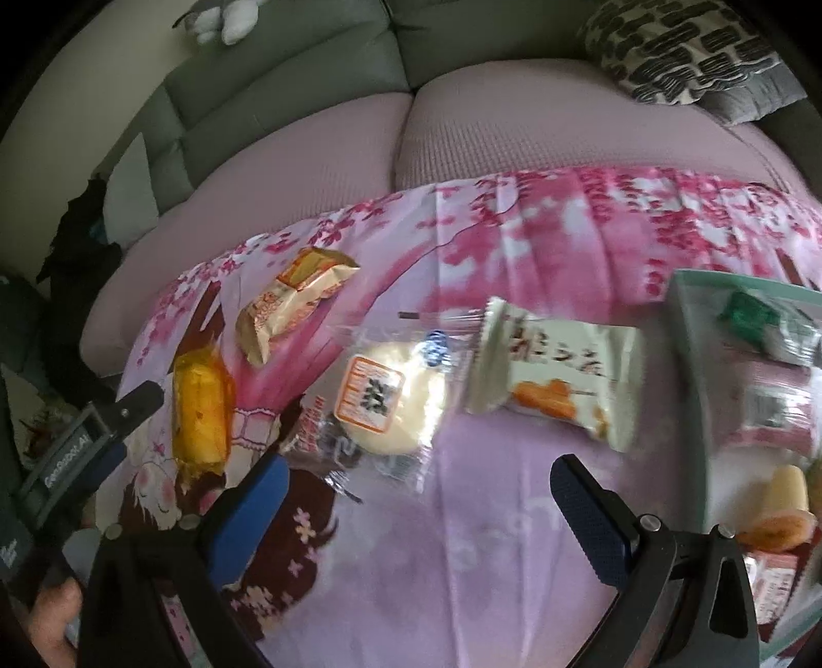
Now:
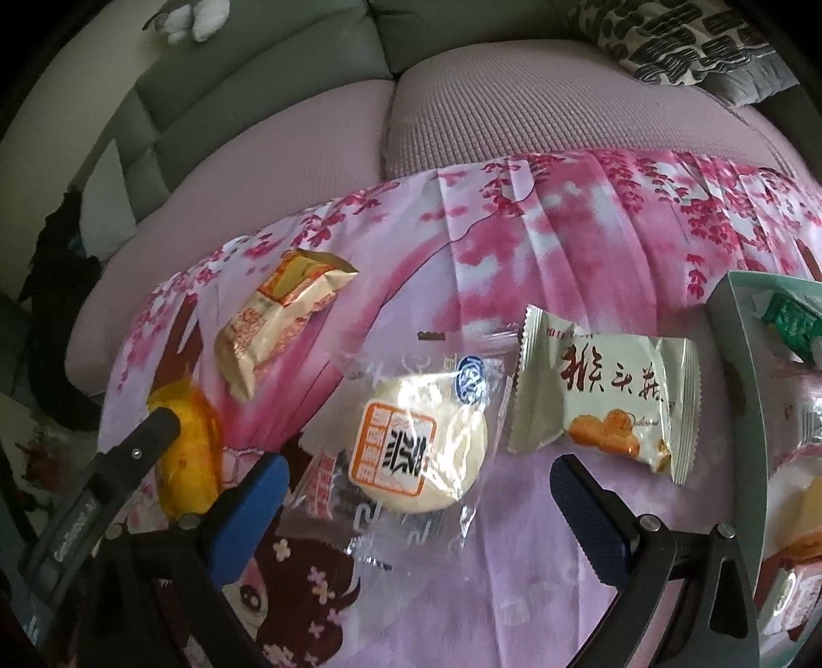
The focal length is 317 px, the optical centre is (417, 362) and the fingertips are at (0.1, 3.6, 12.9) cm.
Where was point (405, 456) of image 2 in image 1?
[378, 399]
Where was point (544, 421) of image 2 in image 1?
[496, 387]
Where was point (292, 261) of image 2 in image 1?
[306, 256]
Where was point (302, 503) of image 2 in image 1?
[295, 442]
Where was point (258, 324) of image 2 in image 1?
[275, 304]
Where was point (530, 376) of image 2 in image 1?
[488, 352]
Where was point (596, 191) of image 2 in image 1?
[569, 204]
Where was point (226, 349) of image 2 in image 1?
[247, 324]
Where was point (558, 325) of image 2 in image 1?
[514, 312]
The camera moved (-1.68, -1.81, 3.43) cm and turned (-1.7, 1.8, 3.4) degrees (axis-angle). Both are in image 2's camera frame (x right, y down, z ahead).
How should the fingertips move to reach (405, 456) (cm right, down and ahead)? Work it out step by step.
Same point in image 1: (378, 399)
Lens distortion: small
With the camera's turn undone = (378, 399) rotated by (1.7, -1.8, -3.4) degrees = (370, 392)
Parallax in y = 392 - 456 = -64 px
Pixels from centre = 392 - 362 = 30 px
Depth = (focal length · move down - pixels from centre · move ahead) / parallax = (317 · (-1.81) - 30 · 3.43) / (-64) = (-573.77 - 102.9) / (-64) = -676.67 / (-64) = 10.6 cm
Right of the camera = (x - centre x) · depth / focal length = (405 - 417) · 10.6 / 317 = -0.4 cm
Down from the camera = (y - centre y) · depth / focal length = (456 - 362) · 10.6 / 317 = 3.1 cm
From the fingertips = (right, down, depth) - fingertips = (-0.4, 3.1, 10.6) - (0.1, 3.6, 12.9) = (-0.5, -0.5, -2.3) cm
Between the fingers? yes
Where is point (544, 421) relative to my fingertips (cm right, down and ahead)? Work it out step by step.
Same point in image 1: (496, 387)
Lens distortion: too large to triangulate
Estimated depth ≈ 11.5 cm
Right of the camera ≈ 5.0 cm
Down from the camera ≈ 2.3 cm
From the fingertips = (right, down, depth) - fingertips = (5.0, 2.3, 11.5) - (0.1, 3.6, 12.9) = (4.9, -1.3, -1.4) cm
Between the fingers? maybe
